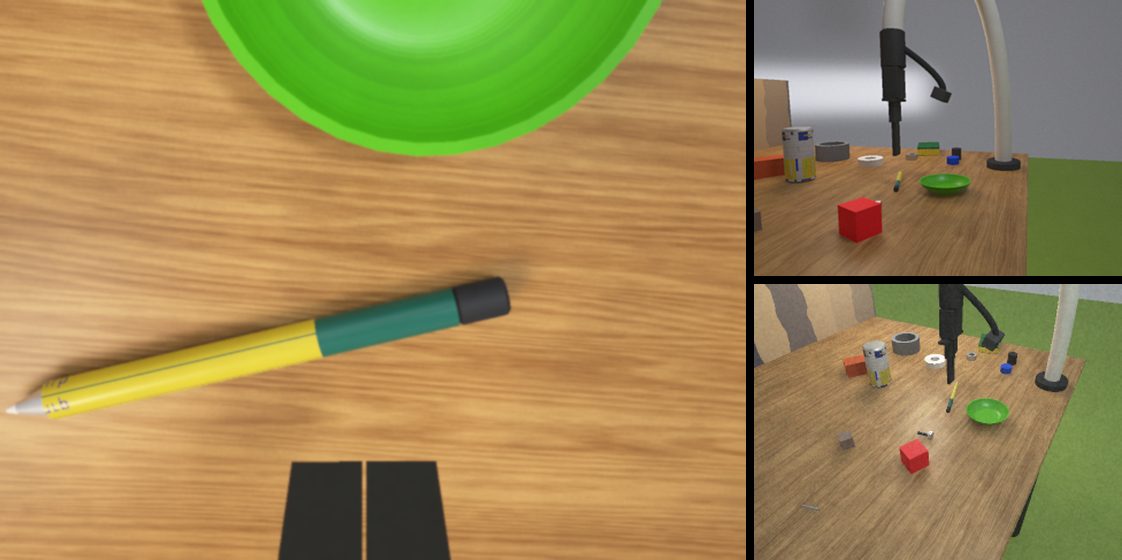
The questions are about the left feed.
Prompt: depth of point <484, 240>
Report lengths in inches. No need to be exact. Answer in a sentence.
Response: In camera coordinates, point <484, 240> has a depth of 8 inches.

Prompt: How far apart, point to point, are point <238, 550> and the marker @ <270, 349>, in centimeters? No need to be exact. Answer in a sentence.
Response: The real-world distance between point <238, 550> and the marker @ <270, 349> is approximately 8 centimeters.

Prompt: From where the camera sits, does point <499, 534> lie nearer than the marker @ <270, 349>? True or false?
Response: False

